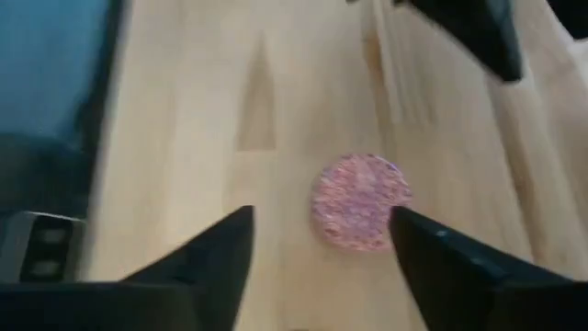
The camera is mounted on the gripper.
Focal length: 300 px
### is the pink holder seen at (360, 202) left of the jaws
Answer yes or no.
no

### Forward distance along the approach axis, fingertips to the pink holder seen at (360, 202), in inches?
3.8 inches

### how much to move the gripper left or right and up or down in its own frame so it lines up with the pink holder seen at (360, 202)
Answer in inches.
right: 1.3 inches, down: 1.8 inches

